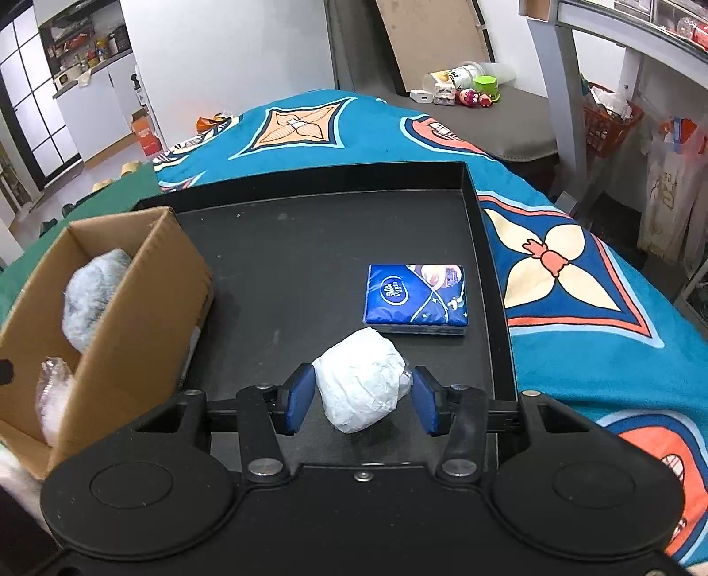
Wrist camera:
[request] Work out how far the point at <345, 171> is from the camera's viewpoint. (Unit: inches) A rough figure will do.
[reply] It's 12 inches away.
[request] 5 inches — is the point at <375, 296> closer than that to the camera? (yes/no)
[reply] no
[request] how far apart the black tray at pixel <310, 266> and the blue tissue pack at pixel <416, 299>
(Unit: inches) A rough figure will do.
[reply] Approximately 4 inches.
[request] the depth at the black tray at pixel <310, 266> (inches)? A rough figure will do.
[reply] 11 inches, roughly.
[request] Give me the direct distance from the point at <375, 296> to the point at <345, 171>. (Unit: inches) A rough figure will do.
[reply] 6 inches
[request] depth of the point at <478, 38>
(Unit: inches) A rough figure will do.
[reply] About 26 inches from the camera.
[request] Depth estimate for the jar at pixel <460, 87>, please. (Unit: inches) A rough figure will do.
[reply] About 24 inches from the camera.
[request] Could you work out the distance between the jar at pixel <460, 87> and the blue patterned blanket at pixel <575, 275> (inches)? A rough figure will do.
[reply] Looks like 22 inches.
